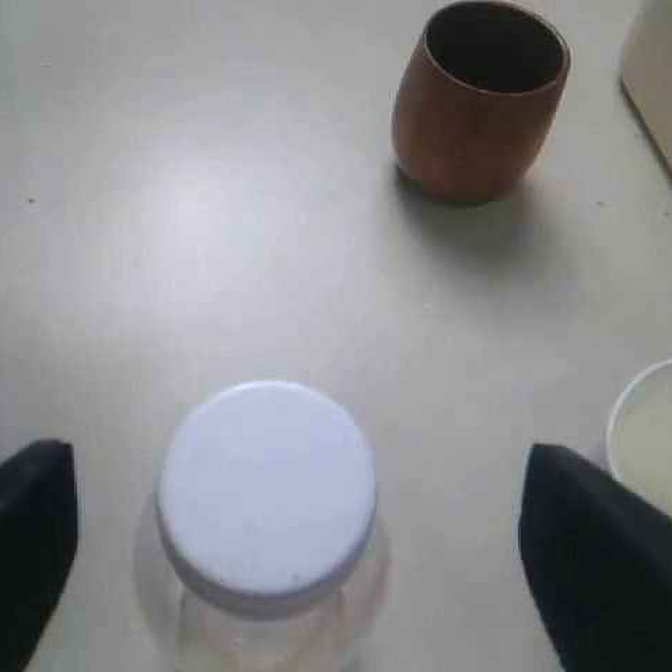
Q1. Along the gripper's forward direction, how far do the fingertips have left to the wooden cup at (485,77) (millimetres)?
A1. 259 millimetres

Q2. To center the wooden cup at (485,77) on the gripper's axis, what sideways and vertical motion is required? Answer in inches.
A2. 3.6 inches right; 2.3 inches up

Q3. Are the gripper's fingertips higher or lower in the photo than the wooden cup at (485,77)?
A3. lower

